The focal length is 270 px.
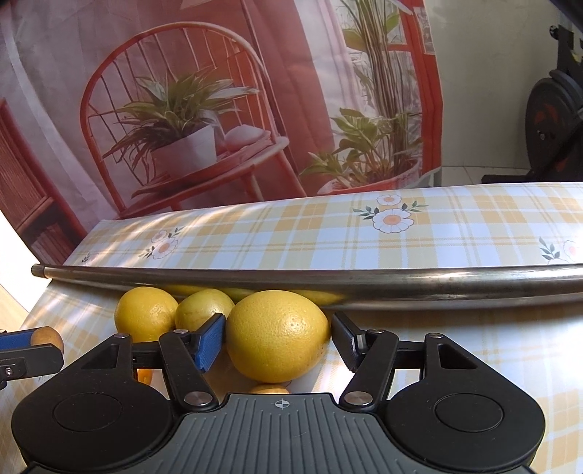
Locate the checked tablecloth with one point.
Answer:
(513,343)

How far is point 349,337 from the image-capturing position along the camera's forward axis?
0.340 feet

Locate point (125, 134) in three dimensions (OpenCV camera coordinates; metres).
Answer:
(-0.318, -0.248, 0.459)

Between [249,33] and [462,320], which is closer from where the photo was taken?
[462,320]

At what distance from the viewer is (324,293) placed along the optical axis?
174mm

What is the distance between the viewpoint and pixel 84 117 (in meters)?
0.400

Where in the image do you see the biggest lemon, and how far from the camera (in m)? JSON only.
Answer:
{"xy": [279, 335], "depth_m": 0.118}

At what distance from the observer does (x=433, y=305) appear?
0.148 meters

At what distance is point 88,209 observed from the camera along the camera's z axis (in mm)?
519

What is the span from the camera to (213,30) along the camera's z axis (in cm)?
38.3

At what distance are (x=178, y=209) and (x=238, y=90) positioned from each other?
0.984ft

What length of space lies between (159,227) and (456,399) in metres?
0.406

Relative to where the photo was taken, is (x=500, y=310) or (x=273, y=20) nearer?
(x=500, y=310)

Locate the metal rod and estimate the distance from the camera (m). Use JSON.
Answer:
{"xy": [364, 286], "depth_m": 0.165}

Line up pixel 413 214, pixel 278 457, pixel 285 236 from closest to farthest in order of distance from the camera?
pixel 278 457, pixel 413 214, pixel 285 236

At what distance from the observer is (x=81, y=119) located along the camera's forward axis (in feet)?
1.316

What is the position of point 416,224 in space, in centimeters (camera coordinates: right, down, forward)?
(12.4, -2.7, 22.3)

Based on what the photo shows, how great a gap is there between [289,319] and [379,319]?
0.259ft

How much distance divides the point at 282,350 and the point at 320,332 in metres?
0.022

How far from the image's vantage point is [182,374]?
66mm
